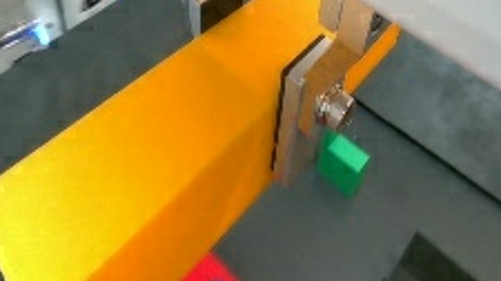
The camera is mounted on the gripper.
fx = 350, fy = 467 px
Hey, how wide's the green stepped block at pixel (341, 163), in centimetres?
6.4 centimetres
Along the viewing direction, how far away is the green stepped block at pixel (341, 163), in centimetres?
48.6 centimetres
